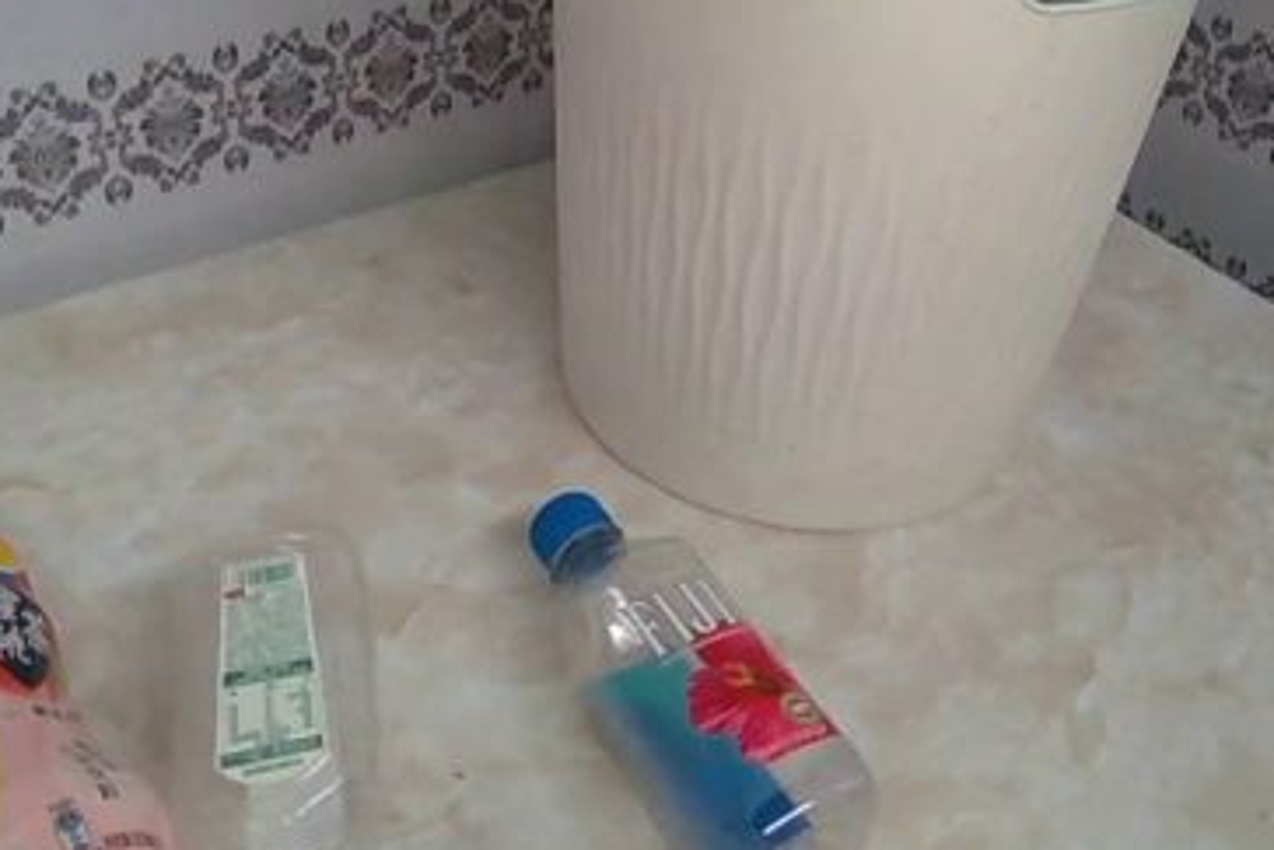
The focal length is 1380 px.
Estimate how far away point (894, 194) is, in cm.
46.3
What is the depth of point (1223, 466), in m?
0.623
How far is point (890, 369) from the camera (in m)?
0.514
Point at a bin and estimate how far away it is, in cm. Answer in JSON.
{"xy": [869, 12], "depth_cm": 42.2}
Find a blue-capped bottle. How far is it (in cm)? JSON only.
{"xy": [761, 795], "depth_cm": 40.4}
